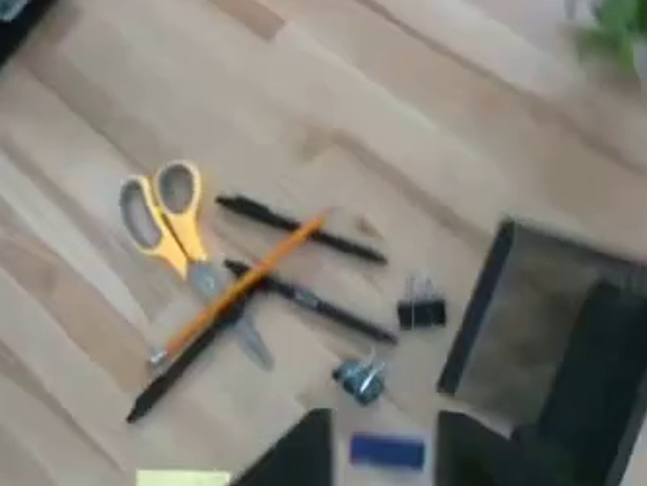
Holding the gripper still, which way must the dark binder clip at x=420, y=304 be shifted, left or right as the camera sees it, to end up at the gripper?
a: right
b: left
b
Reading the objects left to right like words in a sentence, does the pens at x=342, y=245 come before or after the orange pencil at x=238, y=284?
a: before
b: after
b
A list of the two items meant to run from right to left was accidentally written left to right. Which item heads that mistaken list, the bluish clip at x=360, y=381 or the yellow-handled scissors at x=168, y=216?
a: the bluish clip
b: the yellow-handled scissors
b
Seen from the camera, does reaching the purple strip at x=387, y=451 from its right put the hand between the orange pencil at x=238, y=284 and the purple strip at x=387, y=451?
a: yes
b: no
b
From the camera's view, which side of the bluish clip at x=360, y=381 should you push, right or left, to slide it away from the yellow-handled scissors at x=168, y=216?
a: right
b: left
b
